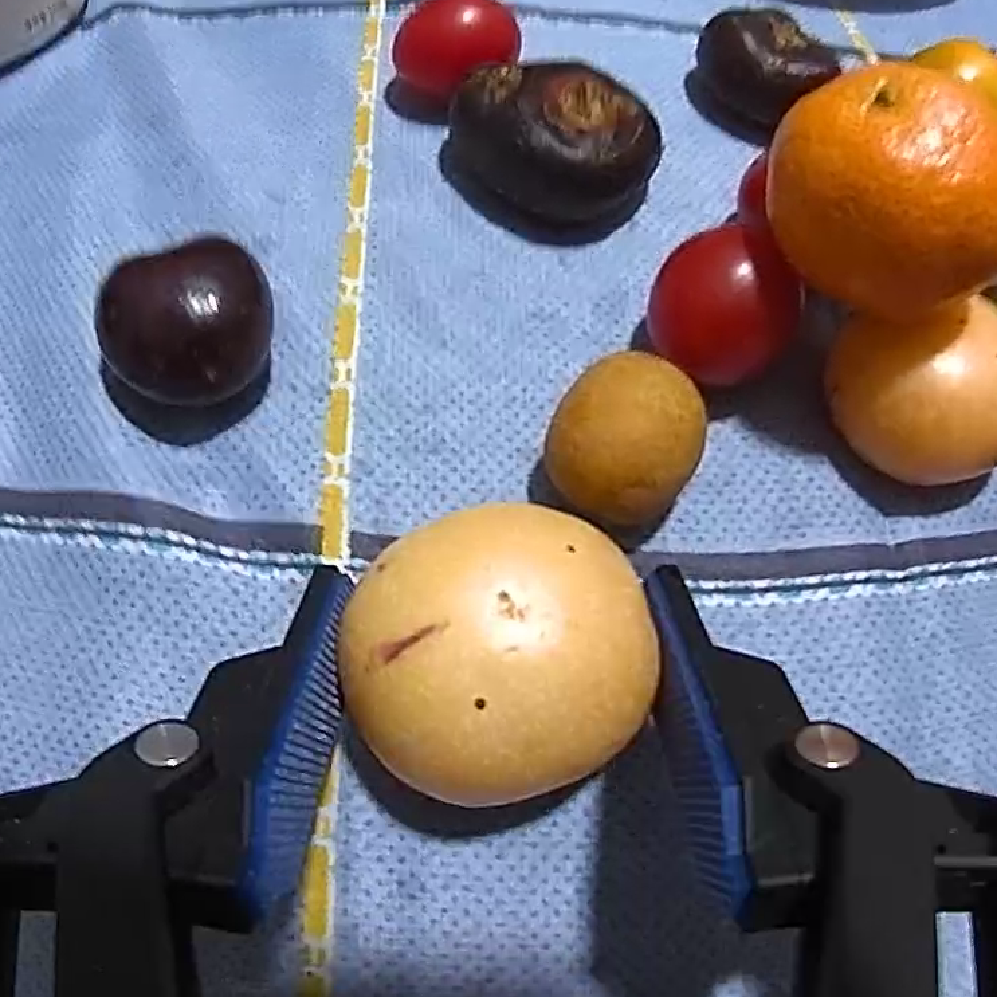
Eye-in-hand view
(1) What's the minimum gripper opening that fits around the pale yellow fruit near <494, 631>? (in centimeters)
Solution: Approximately 4.1 centimeters
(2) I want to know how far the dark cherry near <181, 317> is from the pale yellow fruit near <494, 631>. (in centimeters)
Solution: Approximately 7.8 centimeters
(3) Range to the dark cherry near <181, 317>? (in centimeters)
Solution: Approximately 13.3 centimeters
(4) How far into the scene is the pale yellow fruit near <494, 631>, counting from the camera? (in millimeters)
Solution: Approximately 94 millimeters
